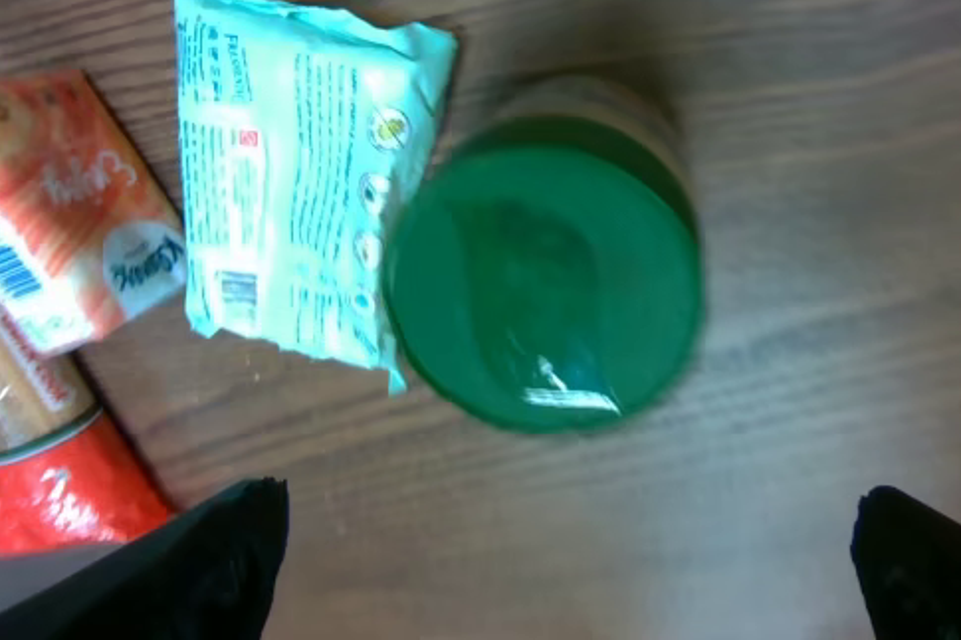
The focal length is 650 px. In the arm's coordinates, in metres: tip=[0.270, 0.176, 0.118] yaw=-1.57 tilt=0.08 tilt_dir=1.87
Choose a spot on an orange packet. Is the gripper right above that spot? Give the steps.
Orange packet: pixel (60, 220)
Spot straight below the gripper: (589, 364)
Error right in the picture ≈ -0.154 m
Error up in the picture ≈ 0.008 m
Picture right, in the arm's axes = (cos(yaw), sin(yaw)) = (cos(-1.57), sin(-1.57)) = (0.001, -1.000)
Picture up, in the arm's axes = (-sin(yaw), cos(yaw)) = (1.000, 0.001)
Move = error right · picture right + error up · picture up = -0.154 · (0.001, -1.000) + 0.008 · (1.000, 0.001) = (0.008, 0.154) m
New position = tip + move = (0.270, 0.176) + (0.008, 0.154) = (0.278, 0.330) m
Length of the move = √(0.008² + 0.154²) = 0.154 m
Lined up (within 0.02 m)? 0.154 ≥ 0.02, so no
